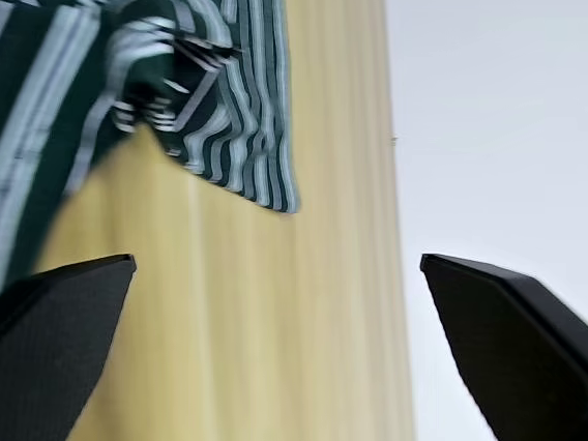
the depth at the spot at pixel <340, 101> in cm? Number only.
44.0
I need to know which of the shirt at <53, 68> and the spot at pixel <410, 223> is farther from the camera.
spot at pixel <410, 223>
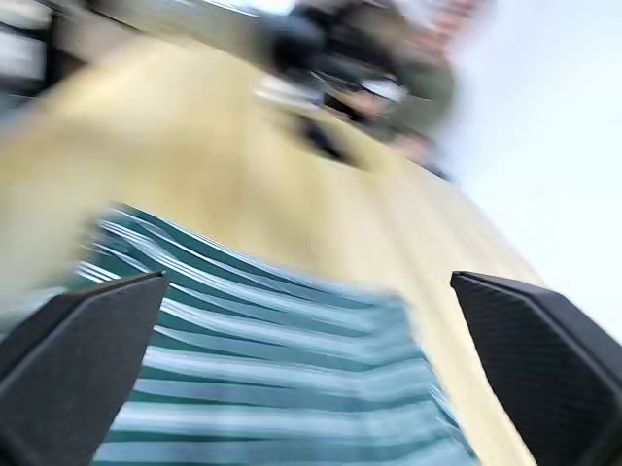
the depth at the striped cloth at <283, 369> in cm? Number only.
22.6
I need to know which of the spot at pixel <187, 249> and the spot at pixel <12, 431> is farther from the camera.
spot at pixel <187, 249>
